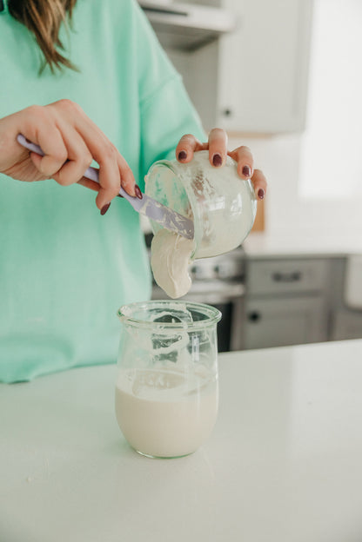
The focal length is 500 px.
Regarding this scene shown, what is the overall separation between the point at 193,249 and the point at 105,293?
34 cm

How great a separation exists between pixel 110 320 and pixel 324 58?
272cm

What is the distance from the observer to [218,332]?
2.21 meters

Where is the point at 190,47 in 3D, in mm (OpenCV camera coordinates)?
(45, -1110, 2484)

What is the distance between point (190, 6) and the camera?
207 centimetres

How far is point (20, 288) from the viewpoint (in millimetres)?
792

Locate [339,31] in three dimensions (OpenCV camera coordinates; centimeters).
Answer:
(96, -145, 303)

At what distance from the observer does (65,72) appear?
2.70 feet

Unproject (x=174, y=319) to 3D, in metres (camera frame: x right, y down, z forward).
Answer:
(-0.01, 0.06, 0.61)

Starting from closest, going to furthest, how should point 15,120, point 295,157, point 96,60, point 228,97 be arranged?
point 15,120 → point 96,60 → point 228,97 → point 295,157

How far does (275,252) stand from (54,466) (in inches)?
71.2

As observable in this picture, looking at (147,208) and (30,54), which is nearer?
(147,208)

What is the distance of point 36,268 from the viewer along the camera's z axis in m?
0.80

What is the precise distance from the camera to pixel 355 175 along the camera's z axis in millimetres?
3305

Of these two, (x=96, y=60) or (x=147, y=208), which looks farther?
(x=96, y=60)

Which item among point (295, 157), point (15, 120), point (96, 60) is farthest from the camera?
point (295, 157)

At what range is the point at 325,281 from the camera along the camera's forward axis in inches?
93.0

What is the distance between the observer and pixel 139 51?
89 centimetres

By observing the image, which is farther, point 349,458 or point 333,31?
point 333,31

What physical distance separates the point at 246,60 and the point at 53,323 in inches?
77.4

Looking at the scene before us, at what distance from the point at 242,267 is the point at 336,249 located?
50 centimetres

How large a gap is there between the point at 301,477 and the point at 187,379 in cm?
14

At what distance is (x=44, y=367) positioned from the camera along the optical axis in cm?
75
